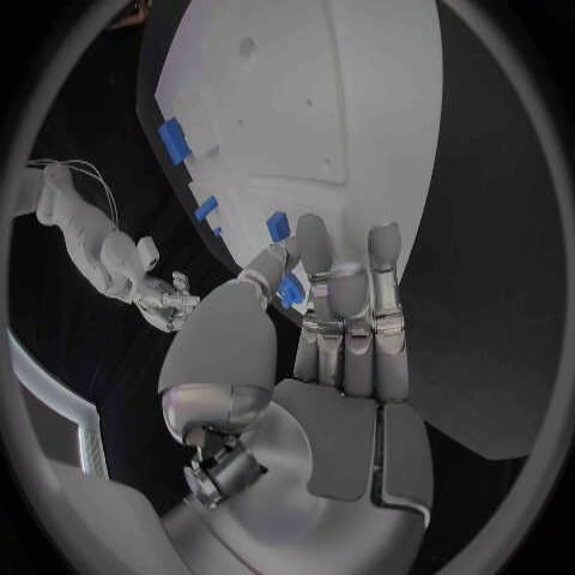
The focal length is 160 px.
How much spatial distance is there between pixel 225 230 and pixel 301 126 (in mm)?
235

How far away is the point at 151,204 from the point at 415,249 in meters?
1.138

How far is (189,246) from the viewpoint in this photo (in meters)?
1.022

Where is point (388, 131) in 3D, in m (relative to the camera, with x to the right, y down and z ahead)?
(0.052, -0.066, 0.060)

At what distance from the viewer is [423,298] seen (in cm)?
10.9

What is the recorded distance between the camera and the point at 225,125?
12.4 centimetres

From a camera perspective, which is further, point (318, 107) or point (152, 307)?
point (152, 307)

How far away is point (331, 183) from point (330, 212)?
0.017m

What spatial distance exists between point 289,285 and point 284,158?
143mm

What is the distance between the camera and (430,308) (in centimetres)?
10.8

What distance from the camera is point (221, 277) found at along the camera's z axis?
3.067 feet

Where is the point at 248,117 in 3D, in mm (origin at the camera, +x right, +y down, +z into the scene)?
(-33, -111, 102)

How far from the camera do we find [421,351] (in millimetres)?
143

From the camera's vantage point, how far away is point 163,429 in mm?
569

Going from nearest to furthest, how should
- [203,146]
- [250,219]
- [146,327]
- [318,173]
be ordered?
[318,173]
[203,146]
[250,219]
[146,327]

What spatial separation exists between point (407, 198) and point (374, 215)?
26mm

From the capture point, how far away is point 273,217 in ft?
0.484

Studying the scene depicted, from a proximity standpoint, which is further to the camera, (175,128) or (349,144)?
(175,128)

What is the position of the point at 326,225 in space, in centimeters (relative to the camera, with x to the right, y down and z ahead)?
(3.0, -4.0, 12.5)

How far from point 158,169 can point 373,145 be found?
3.519ft

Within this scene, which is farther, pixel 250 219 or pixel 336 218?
pixel 250 219

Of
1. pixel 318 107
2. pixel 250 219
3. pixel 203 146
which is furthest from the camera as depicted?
pixel 250 219

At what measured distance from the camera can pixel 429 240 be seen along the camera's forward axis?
0.083 meters
